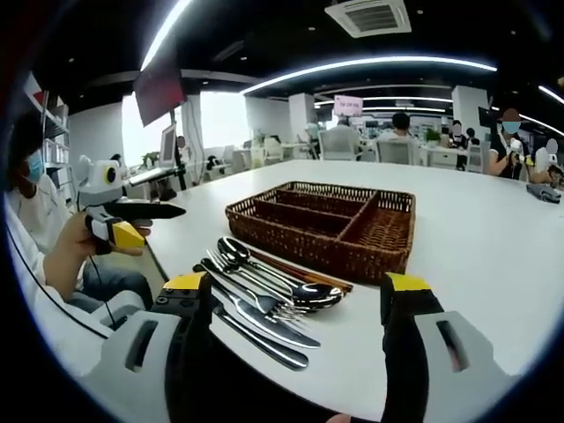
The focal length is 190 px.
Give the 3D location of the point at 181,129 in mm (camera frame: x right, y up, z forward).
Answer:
(-2799, 1712, 3870)

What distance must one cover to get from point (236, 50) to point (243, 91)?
6.365 feet

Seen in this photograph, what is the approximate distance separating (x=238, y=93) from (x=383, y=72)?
4232mm

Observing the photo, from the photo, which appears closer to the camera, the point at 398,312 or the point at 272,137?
the point at 398,312

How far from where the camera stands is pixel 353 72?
397.6cm

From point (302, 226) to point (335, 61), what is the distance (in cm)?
467.0

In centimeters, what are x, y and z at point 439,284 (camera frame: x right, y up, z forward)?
(19.7, -11.7, 17.1)

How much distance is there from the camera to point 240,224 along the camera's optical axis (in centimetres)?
34.8

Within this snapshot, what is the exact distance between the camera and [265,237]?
310 mm

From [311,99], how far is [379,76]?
8.164ft

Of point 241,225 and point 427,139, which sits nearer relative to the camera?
point 241,225

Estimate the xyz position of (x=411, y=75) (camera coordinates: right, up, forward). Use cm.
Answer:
(299.0, 305.0, 319.7)

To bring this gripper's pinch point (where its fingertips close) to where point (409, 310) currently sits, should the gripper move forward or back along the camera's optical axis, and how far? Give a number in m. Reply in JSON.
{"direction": "back", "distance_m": 0.066}

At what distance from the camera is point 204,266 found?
0.871 ft

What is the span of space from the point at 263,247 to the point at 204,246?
0.394 ft

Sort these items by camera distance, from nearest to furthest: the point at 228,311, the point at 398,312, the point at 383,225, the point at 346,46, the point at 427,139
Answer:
the point at 398,312, the point at 228,311, the point at 383,225, the point at 427,139, the point at 346,46

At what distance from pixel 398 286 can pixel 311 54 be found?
180.70 inches

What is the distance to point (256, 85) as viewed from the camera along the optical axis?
184.32 inches

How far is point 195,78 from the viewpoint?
367.5 centimetres

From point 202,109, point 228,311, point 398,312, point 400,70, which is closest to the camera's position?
point 398,312

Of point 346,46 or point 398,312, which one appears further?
point 346,46

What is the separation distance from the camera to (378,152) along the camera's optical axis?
181.7cm

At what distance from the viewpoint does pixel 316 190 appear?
1.696 ft

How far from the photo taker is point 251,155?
14.115ft

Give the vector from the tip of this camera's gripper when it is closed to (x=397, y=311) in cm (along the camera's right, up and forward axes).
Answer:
(3.8, 0.1, -6.2)

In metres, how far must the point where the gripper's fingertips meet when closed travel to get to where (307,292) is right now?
0.078

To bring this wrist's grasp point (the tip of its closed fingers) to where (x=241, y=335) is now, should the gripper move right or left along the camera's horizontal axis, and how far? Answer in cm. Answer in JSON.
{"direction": "left", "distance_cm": 6.5}
